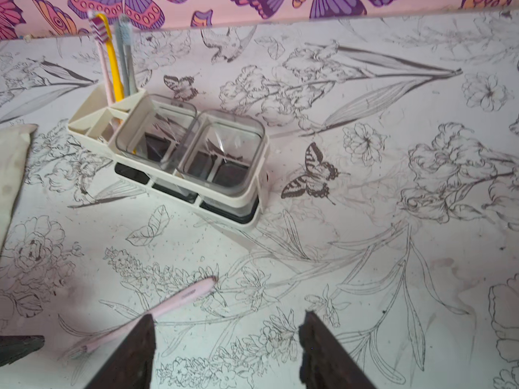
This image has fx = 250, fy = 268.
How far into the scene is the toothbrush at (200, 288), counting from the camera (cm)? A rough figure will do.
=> roughly 29 cm
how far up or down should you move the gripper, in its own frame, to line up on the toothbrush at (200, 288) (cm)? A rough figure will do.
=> down by 14 cm
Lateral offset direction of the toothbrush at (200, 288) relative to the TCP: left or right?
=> left
